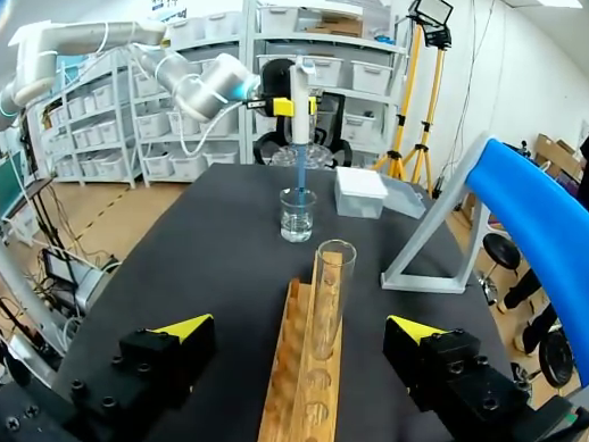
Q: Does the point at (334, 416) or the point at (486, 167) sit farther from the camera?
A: point at (486, 167)
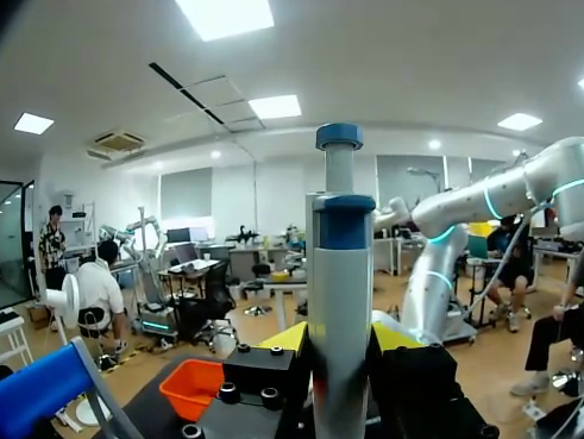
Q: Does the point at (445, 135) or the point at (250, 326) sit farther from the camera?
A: point at (445, 135)
